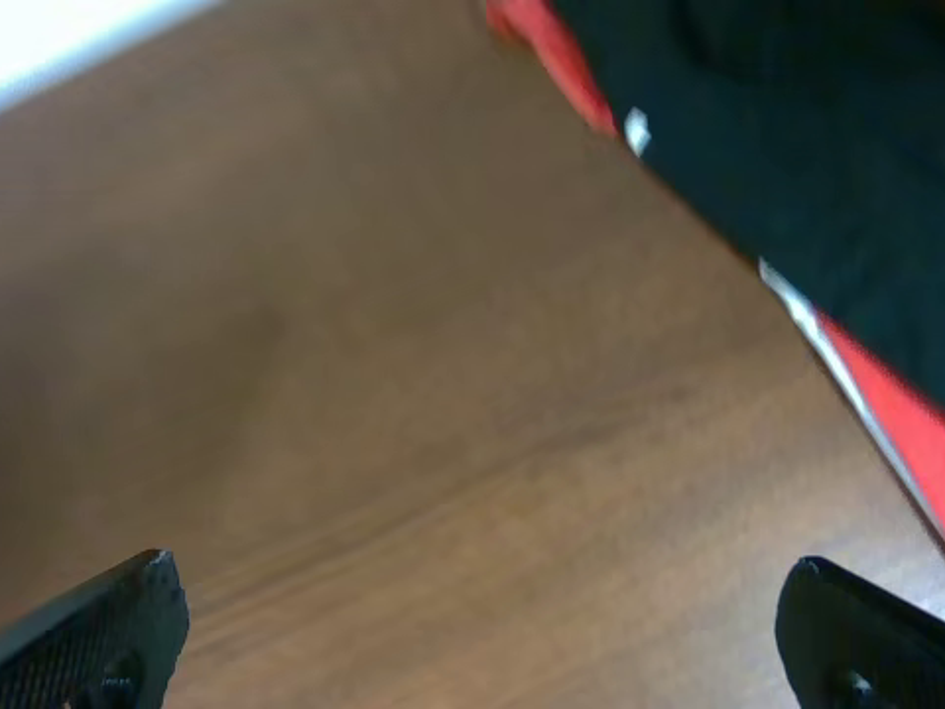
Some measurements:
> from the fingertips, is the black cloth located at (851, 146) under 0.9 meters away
yes
